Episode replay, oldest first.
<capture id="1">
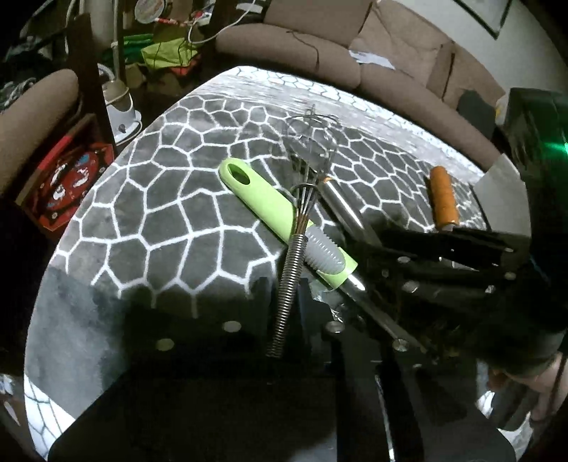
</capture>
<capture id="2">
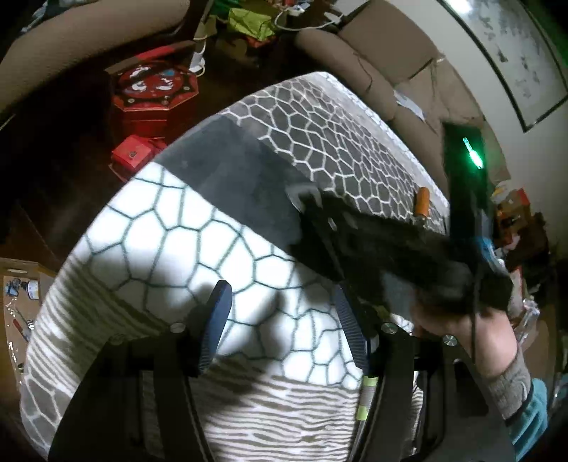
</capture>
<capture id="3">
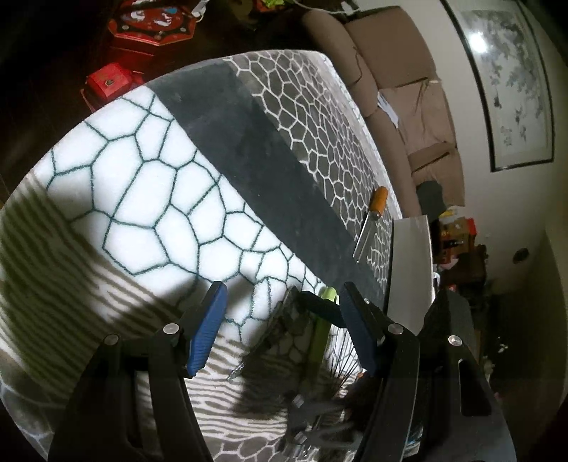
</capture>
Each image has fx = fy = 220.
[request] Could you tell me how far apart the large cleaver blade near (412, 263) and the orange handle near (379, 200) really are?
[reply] 0.180 meters
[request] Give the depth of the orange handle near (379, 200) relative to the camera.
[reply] 0.408 meters
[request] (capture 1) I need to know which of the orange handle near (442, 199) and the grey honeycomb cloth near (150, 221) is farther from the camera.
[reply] the orange handle
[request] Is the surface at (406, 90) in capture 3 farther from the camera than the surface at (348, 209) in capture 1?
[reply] yes
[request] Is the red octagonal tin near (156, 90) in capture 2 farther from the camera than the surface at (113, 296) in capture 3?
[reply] yes
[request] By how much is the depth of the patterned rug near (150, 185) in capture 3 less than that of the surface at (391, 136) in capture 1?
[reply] 0.174 meters
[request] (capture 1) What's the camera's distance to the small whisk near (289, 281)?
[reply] 0.116 meters
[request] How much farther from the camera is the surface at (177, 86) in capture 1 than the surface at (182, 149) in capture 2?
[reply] 0.690 meters
